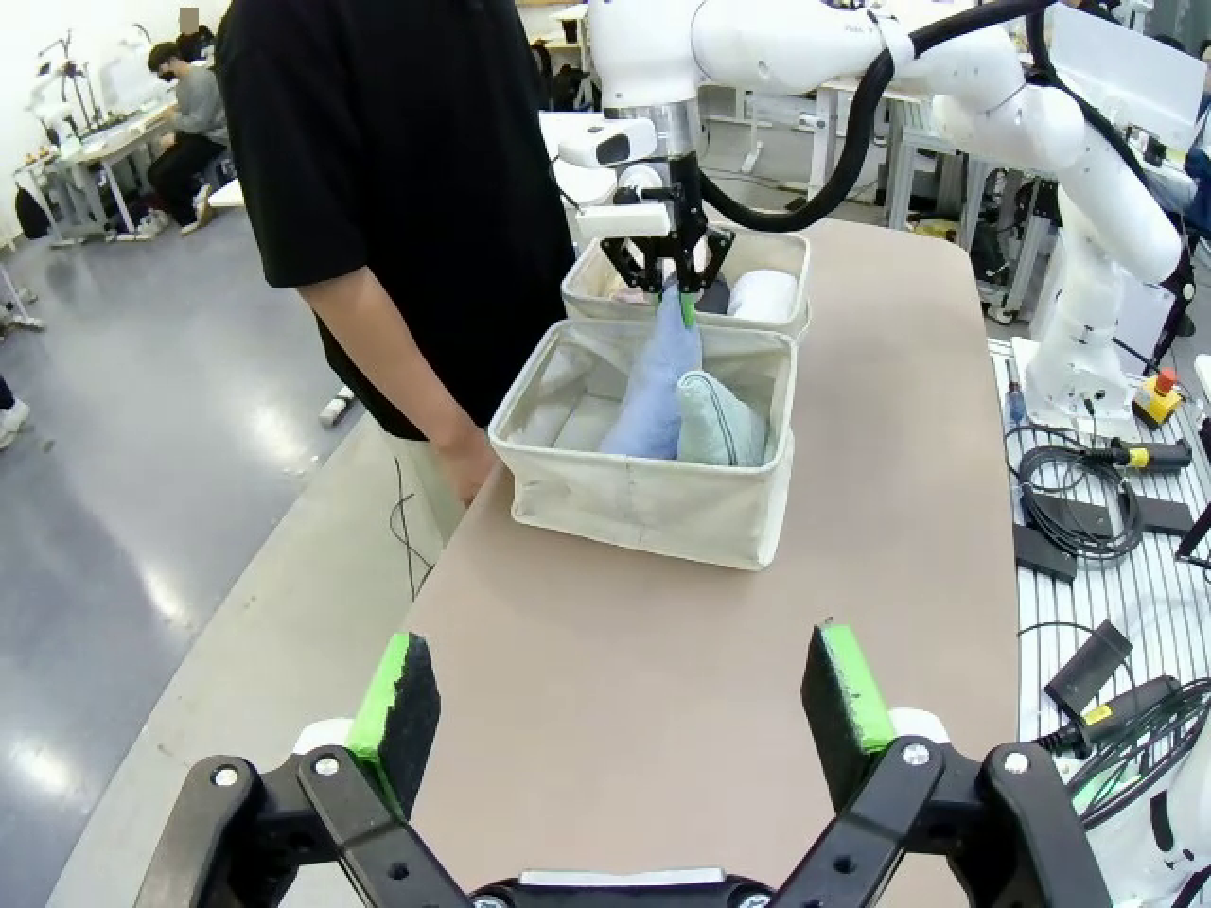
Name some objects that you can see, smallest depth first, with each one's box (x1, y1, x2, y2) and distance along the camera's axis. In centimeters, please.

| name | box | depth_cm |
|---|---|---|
| light green rolled towel | [677, 371, 768, 467] | 57.5 |
| black power adapter | [1044, 620, 1132, 723] | 65.6 |
| white fabric storage bin | [488, 320, 797, 569] | 79.4 |
| white rolled towel | [728, 271, 799, 323] | 84.1 |
| white fabric storage bin | [562, 223, 810, 342] | 86.5 |

